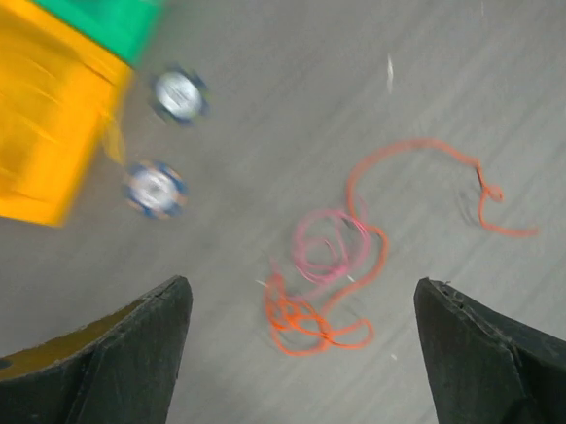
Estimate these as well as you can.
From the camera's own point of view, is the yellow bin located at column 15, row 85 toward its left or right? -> left
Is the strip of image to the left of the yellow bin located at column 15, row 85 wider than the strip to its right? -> no
